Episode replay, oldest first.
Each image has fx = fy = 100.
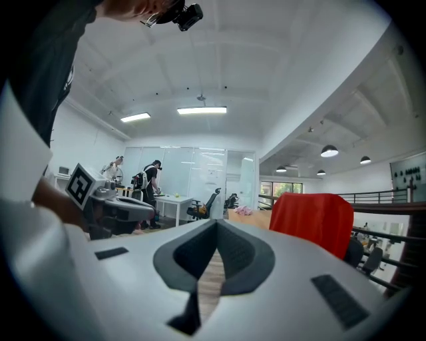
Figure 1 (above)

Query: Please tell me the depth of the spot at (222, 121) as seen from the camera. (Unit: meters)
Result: The picture puts the spot at (222, 121) at a depth of 3.60 m.
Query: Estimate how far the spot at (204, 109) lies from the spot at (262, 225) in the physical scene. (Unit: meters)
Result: Measured point to point, the spot at (262, 225) and the spot at (204, 109) are 2.50 m apart.
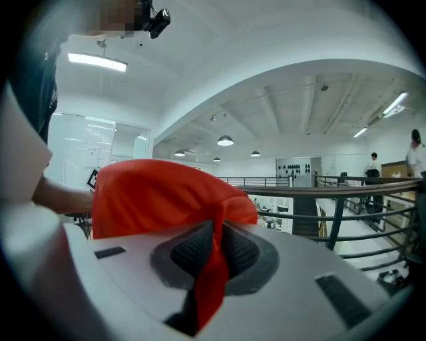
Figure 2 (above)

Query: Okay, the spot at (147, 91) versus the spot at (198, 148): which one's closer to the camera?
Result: The nearer to the camera, of the spot at (147, 91) and the spot at (198, 148), is the spot at (147, 91).
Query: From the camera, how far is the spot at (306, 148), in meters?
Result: In camera coordinates, the spot at (306, 148) has a depth of 4.88 m.
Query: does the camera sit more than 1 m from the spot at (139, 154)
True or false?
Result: true
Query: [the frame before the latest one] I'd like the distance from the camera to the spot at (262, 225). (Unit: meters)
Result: The camera is separated from the spot at (262, 225) by 0.93 m.
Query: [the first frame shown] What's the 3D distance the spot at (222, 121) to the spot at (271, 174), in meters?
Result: The segment joining the spot at (222, 121) and the spot at (271, 174) has a length of 4.15 m.
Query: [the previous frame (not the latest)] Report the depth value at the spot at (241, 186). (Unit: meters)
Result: The estimated depth of the spot at (241, 186) from the camera is 3.48 m.
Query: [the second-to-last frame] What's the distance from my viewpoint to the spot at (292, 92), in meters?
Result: The distance from the camera to the spot at (292, 92) comes out to 1.38 m.
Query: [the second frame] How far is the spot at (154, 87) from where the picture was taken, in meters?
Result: The z-distance from the camera to the spot at (154, 87) is 2.19 m.
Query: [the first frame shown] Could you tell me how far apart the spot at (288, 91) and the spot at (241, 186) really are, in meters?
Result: The distance of the spot at (288, 91) from the spot at (241, 186) is about 3.06 m.
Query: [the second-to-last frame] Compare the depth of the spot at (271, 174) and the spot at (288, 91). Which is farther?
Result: Of the spot at (271, 174) and the spot at (288, 91), the more distant from the viewpoint is the spot at (271, 174).
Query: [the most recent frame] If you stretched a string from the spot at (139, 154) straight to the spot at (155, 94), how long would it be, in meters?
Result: A straight line from the spot at (139, 154) to the spot at (155, 94) would be 1.96 m long.
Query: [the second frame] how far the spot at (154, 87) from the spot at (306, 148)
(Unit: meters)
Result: The spot at (154, 87) and the spot at (306, 148) sit about 7.90 m from each other.
